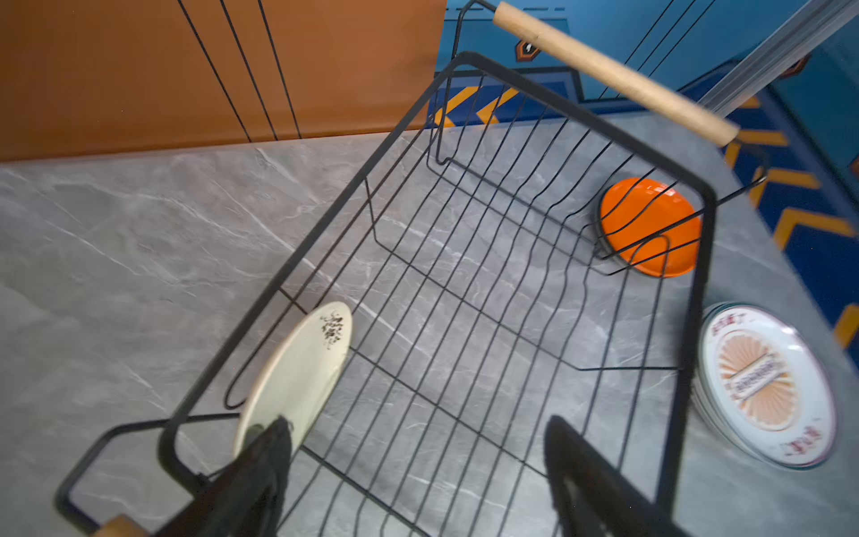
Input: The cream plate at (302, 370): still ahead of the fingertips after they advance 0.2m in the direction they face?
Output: no
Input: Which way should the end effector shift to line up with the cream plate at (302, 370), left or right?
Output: left
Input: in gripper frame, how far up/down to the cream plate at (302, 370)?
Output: down by 0.117m
